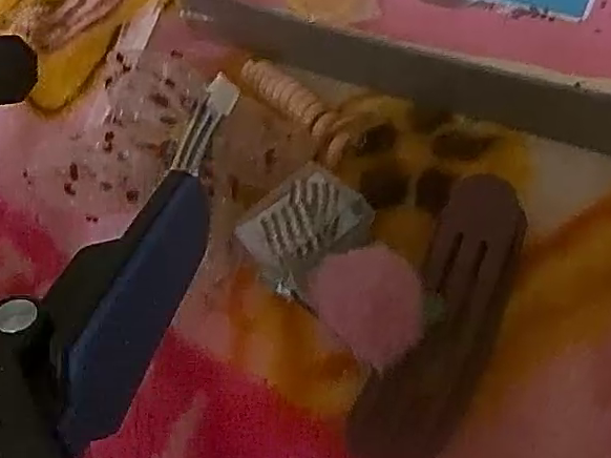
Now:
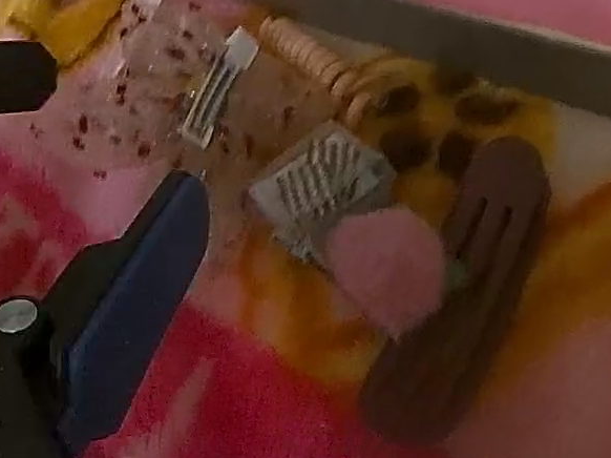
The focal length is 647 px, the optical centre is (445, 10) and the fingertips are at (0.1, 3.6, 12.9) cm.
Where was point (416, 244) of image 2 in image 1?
[395, 280]
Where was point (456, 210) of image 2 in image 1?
[433, 246]
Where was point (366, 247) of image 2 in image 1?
[347, 284]
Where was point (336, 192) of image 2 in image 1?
[318, 231]
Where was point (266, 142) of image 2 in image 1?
[250, 183]
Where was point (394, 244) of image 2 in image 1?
[374, 280]
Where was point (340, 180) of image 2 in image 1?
[322, 218]
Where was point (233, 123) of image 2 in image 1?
[218, 165]
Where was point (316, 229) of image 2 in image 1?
[299, 268]
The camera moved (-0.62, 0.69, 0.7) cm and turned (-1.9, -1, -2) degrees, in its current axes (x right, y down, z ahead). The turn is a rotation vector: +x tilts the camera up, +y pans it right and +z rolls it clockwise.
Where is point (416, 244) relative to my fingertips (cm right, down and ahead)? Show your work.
Same point in image 1: (395, 280)
Lens distortion: too large to triangulate
Depth by eye ≈ 18.1 cm
Right of the camera ≈ -0.9 cm
Down from the camera ≈ 6.9 cm
From the fingertips = (right, down, depth) - fingertips = (-0.9, 6.9, 18.1) - (0.1, 3.6, 12.9) = (-1.0, 3.3, 5.2) cm
If I closed now, would that point be between the fingertips? no
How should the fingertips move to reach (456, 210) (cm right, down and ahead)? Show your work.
Same point in image 1: (433, 246)
Lens distortion: too large to triangulate
Depth by eye ≈ 21.3 cm
Right of the camera ≈ 0.3 cm
Down from the camera ≈ 6.8 cm
From the fingertips = (right, down, depth) - fingertips = (0.3, 6.8, 21.3) - (0.1, 3.6, 12.9) = (0.2, 3.2, 8.4) cm
If I closed now, would that point be between the fingertips? no
